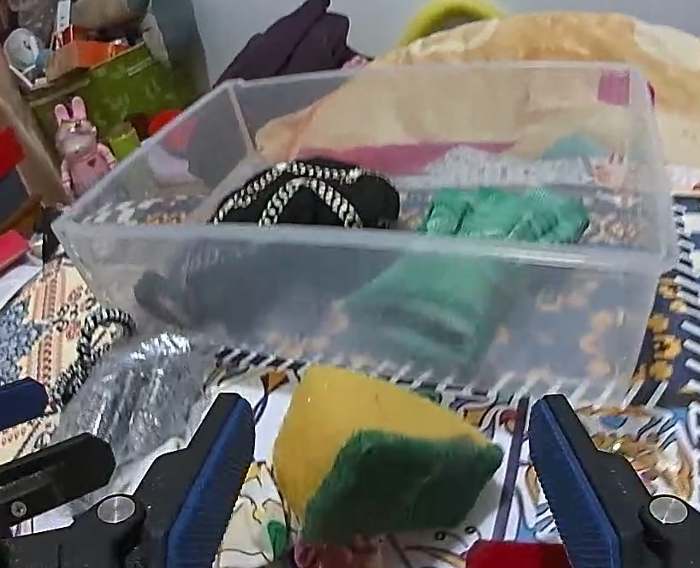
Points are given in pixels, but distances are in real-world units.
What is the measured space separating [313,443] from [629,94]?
23.0cm

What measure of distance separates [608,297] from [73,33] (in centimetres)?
188.1

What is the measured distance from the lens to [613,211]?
255 mm

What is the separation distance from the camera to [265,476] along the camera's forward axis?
0.554 ft

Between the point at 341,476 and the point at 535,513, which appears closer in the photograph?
the point at 341,476

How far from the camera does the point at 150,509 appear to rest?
7.7 cm

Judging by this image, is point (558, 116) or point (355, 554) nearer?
point (355, 554)

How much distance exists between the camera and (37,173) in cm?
162.1

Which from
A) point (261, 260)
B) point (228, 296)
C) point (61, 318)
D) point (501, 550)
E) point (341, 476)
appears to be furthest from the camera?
point (61, 318)

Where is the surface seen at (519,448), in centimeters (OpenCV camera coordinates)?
(5.9, 5.8, 17.3)

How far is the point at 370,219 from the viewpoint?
0.830ft

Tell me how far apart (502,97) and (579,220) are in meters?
0.084

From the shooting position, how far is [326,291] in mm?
184

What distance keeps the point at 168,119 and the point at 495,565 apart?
129.0cm

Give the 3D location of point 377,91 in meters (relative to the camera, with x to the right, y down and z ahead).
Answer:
(0.015, -0.111, 0.293)

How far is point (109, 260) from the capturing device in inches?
8.95

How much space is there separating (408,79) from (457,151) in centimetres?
5.1

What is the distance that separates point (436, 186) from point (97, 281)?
0.201m

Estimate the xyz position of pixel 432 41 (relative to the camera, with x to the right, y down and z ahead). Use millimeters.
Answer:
(135, -409, 820)

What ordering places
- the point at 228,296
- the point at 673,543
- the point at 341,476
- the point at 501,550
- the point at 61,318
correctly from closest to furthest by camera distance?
the point at 673,543 < the point at 341,476 < the point at 501,550 < the point at 228,296 < the point at 61,318

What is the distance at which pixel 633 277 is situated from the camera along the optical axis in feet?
0.427

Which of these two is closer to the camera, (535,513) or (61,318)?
(535,513)

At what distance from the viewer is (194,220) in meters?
0.311
